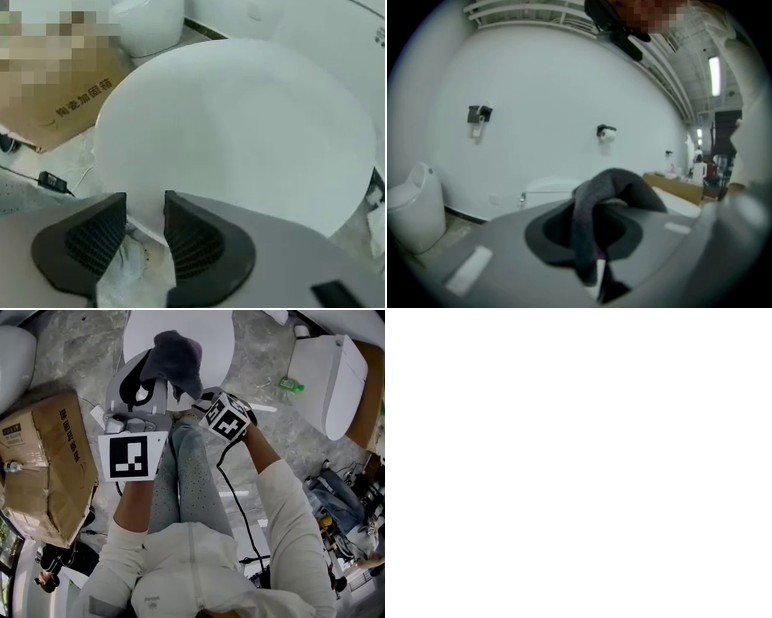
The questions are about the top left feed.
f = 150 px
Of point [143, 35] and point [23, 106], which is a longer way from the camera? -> point [143, 35]
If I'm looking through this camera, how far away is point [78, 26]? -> 44.1 cm
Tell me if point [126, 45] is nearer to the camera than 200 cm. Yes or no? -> yes
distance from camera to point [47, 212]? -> 5.9 cm
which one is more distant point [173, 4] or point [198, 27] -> point [198, 27]
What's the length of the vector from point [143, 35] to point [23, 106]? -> 91.6 cm
